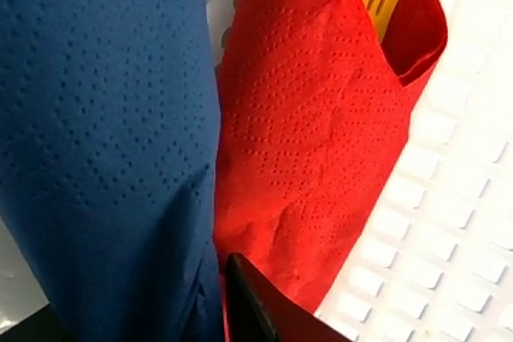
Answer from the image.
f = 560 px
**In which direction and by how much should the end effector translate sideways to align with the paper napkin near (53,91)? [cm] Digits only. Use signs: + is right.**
-1.4

